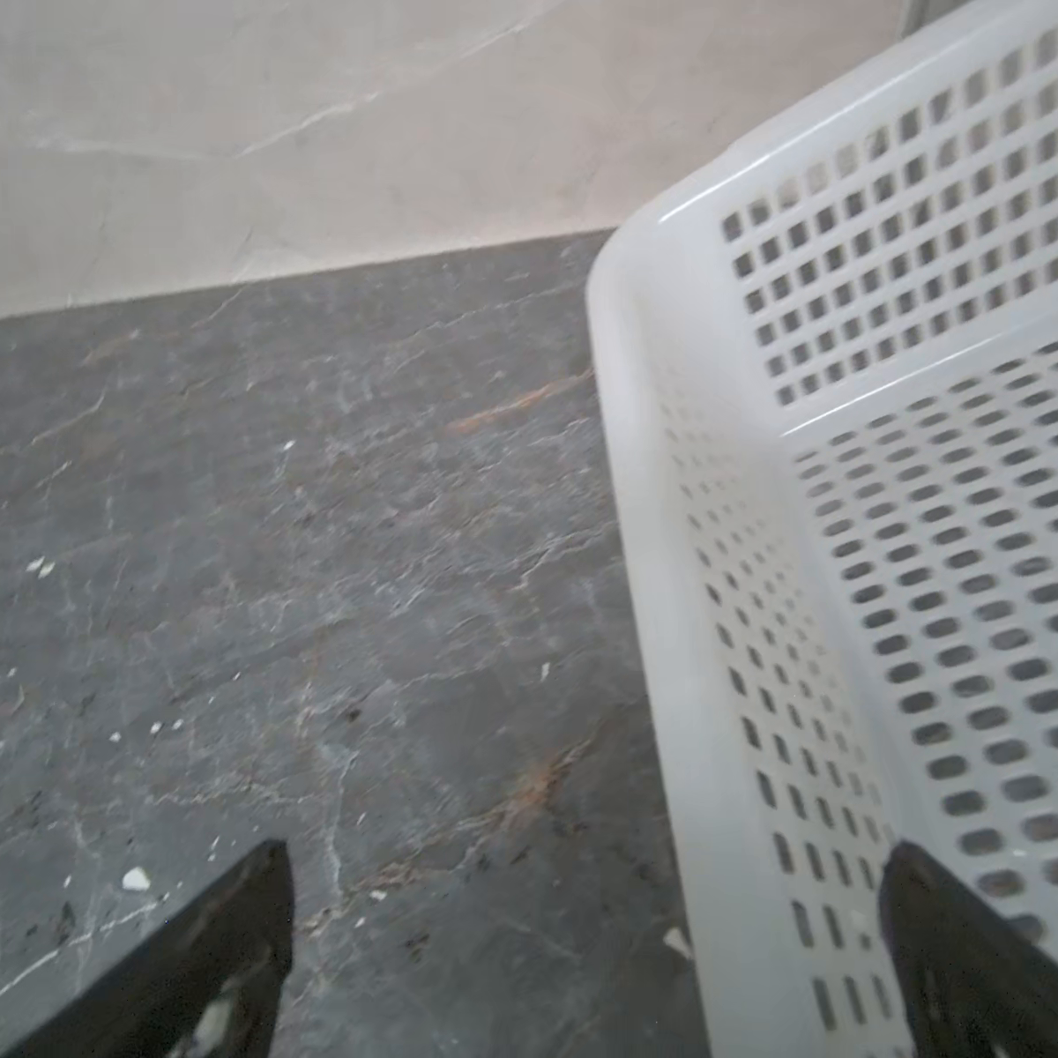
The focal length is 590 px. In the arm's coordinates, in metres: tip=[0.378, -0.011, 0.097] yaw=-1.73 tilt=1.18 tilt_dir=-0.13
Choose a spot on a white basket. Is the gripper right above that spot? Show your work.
White basket: at (972, 229)
Where the gripper would land: (607, 955)
Gap right in the image ≈ 0.140 m
Gap up in the image ≈ 0.194 m
Image right, in the arm's axes = (cos(yaw), sin(yaw)) = (cos(-1.73), sin(-1.73)) = (-0.159, -0.987)
Image up, in the arm's axes = (-sin(yaw), cos(yaw)) = (0.987, -0.159)
Move = gap right × image right + gap up × image up = 0.140 × (-0.159, -0.987) + 0.194 × (0.987, -0.159) = (0.169, -0.169) m
Target = tip + move = (0.378, -0.011) + (0.169, -0.169) = (0.547, -0.180) m
Length of the move = √(0.169² + (-0.169)²) = 0.239 m
Lined up (within 0.02 m)? 0.239 ≥ 0.02, so no
